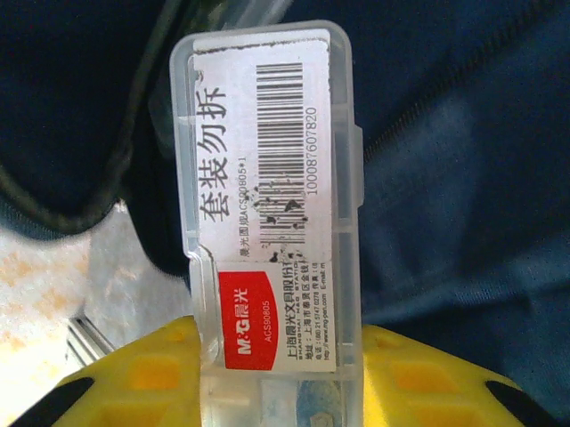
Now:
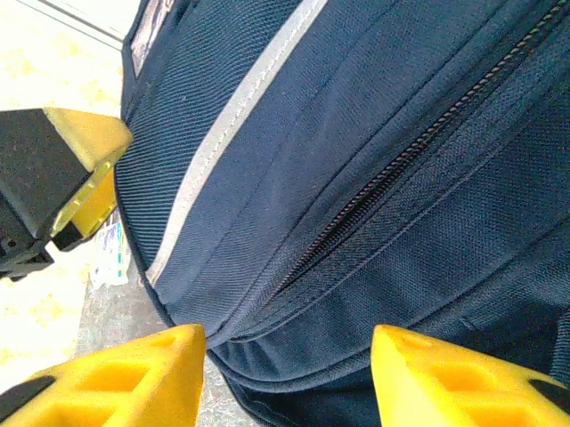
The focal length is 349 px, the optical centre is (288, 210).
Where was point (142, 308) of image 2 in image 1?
hidden
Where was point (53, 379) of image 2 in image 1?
on the gripper
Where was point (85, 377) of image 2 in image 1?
on the gripper
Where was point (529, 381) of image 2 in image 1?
on the gripper
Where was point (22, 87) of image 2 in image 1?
out of view
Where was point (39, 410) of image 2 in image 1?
on the gripper
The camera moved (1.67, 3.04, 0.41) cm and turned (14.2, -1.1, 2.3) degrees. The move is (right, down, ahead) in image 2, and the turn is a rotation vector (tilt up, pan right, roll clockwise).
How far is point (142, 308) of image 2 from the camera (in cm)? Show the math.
In image 1: hidden, so can't triangulate
Depth by eye ≈ 42.4 cm
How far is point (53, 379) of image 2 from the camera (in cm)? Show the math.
In image 1: it moves with the camera, so can't triangulate
Depth by eye ≈ 6.4 cm
